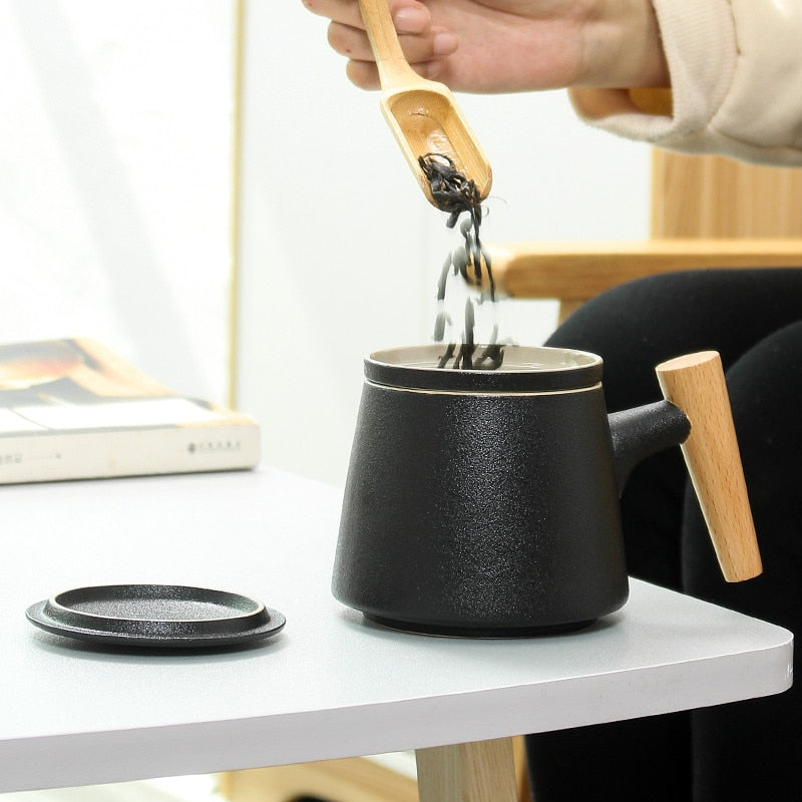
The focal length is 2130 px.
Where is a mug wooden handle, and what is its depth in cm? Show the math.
Pixel: (714, 459)
Edge pixels: (688, 355), (744, 577)
Apparent size = sqrt((744 - 688)**2 + (577 - 355)**2) = 229 px
Actual size ~ 8.5 cm
Distance = focal length * actual size / apparent size = 2130 * 8.5 / 229 = 79.1 cm
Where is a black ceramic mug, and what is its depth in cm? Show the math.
Pixel: (515, 489)
Edge pixels: (341, 525), (735, 444)
Apparent size = sqrt((735 - 341)**2 + (525 - 444)**2) = 402 px
Actual size ~ 13.9 cm
Distance = focal length * actual size / apparent size = 2130 * 13.9 / 402 = 73.6 cm
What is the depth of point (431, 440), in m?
0.733
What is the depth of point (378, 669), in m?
0.704
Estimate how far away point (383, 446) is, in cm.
74.8
